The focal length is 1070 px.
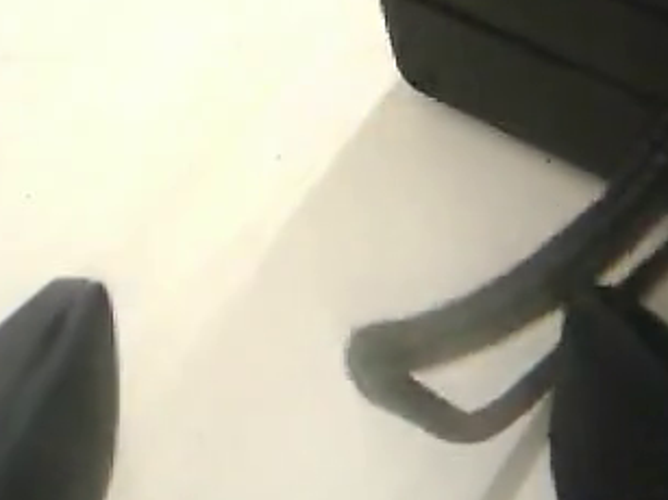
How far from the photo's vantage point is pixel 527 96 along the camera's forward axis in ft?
1.00

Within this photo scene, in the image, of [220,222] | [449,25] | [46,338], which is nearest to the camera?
[46,338]

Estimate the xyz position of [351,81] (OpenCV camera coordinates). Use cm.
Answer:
(0.6, -6.0, 37.6)

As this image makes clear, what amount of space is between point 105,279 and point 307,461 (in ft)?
0.32

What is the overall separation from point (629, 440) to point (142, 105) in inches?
12.31

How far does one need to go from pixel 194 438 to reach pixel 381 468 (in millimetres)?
60

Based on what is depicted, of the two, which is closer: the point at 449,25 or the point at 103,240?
the point at 449,25

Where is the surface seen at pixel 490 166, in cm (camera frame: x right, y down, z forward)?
(5.2, -2.8, 35.1)

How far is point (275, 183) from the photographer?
1.206 feet

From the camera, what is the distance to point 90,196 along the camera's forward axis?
0.39 metres

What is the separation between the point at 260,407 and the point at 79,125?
0.13 m

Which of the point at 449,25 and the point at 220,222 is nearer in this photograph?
the point at 449,25

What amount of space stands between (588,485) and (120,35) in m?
0.33

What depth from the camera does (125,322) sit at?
1.186 ft

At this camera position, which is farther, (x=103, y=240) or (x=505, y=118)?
(x=103, y=240)

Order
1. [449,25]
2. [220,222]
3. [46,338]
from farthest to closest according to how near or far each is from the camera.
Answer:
[220,222] > [449,25] > [46,338]

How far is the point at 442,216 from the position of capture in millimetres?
348

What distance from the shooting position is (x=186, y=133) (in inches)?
15.14

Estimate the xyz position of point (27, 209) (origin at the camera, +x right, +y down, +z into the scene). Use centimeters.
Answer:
(-11.1, -1.5, 38.9)

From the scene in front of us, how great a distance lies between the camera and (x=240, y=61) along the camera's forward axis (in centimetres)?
39.1

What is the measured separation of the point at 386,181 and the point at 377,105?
0.03 m

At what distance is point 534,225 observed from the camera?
13.36 inches

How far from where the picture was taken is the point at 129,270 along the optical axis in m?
0.37
